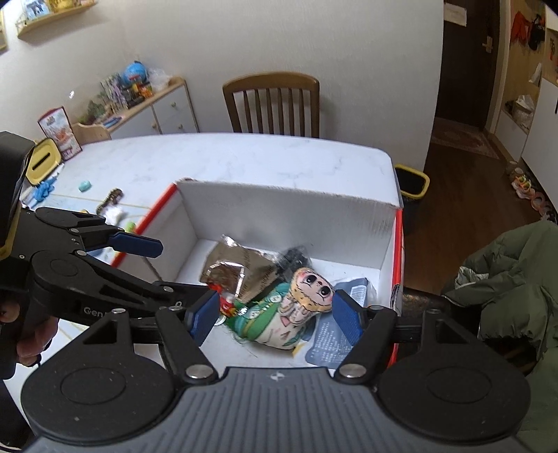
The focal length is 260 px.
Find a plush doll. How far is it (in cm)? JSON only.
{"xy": [276, 321], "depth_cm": 24.8}
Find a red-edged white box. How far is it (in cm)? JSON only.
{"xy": [351, 236], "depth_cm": 29.6}
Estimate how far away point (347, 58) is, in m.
0.928
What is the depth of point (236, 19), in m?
0.896
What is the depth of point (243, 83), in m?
1.034
